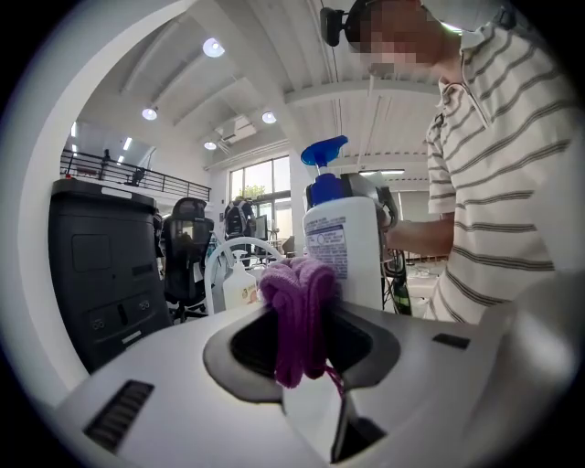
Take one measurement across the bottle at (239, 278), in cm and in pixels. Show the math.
Physical size ≈ 8.7 cm
Edges: (225, 281), (253, 276)
Apparent size = √((253 - 225)² + (281 - 276)²) = 28 px
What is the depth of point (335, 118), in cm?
172.2
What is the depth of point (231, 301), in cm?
37.0
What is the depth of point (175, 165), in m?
3.92
